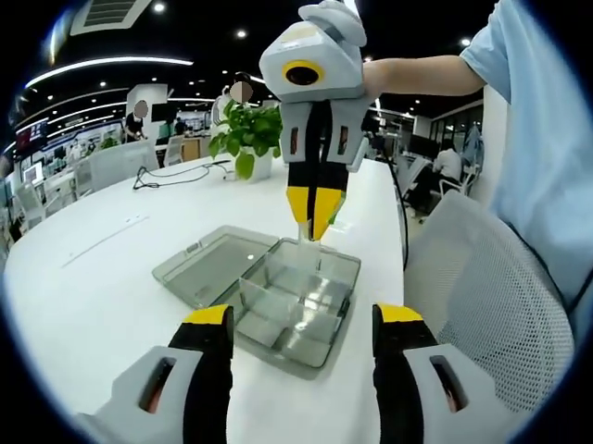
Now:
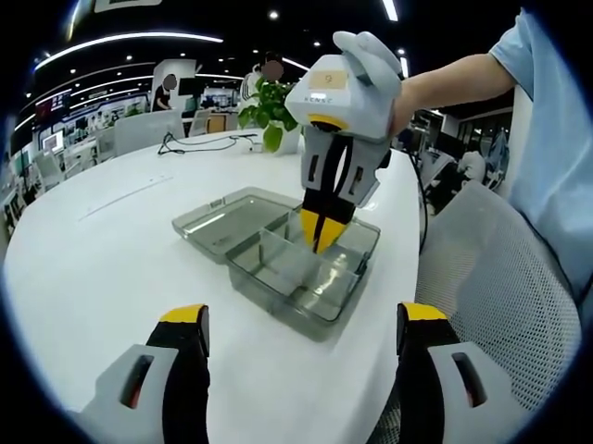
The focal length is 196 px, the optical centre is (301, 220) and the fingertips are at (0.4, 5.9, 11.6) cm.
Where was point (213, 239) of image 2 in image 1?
[194, 289]
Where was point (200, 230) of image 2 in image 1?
[180, 278]
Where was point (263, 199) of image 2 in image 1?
[239, 238]
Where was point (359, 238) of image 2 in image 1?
[340, 271]
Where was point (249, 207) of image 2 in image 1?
[226, 248]
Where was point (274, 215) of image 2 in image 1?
[251, 258]
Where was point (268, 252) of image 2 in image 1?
[249, 298]
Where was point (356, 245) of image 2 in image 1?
[337, 278]
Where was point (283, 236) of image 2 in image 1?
[261, 280]
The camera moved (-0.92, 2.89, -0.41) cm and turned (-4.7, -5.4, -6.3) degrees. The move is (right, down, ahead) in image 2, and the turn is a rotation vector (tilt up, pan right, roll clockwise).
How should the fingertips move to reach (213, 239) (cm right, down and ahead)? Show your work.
In image 1: (194, 289)
Lens distortion: too large to triangulate
Estimated depth ≈ 21.5 cm
Right of the camera ≈ -10.4 cm
Down from the camera ≈ 2.2 cm
Offset = (right, down, depth) − fingertips = (-10.4, 2.2, 21.5) − (0.4, 5.9, 11.6) = (-10.8, -3.7, 9.9) cm
Between the fingers? no
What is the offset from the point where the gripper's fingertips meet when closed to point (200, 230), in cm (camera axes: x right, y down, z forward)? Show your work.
In image 1: (180, 278)
Lens distortion: too large to triangulate
Estimated depth ≈ 22.6 cm
Right of the camera ≈ -12.9 cm
Down from the camera ≈ 1.3 cm
Offset = (right, down, depth) − fingertips = (-12.9, 1.3, 22.6) − (0.4, 5.9, 11.6) = (-13.3, -4.6, 11.0) cm
Between the fingers? no
